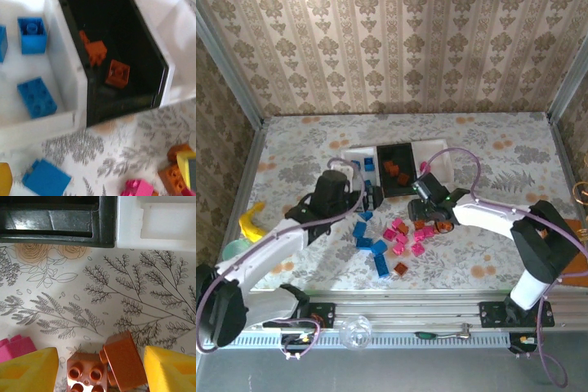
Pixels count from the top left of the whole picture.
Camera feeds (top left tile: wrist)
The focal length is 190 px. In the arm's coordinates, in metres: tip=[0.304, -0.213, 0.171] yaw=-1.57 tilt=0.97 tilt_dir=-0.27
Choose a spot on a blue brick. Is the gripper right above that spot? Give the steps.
Blue brick: pixel (47, 180)
Where the gripper would land: (61, 184)
Error right in the image ~ -0.015 m
Error up in the image ~ 0.004 m
Image right, in the arm's axes = (cos(yaw), sin(yaw)) = (cos(-1.57), sin(-1.57)) = (0.001, -1.000)
Image up, in the arm's axes = (-sin(yaw), cos(yaw)) = (1.000, 0.001)
Move = error right * image right + error up * image up = -0.015 * (0.001, -1.000) + 0.004 * (1.000, 0.001) = (0.004, 0.015) m
New position = tip + move = (0.304, -0.213) + (0.004, 0.015) = (0.308, -0.198) m
Distance to move = sqrt(0.004**2 + 0.015**2) = 0.016 m
Lined up (within 0.02 m)? 0.016 < 0.02, so yes
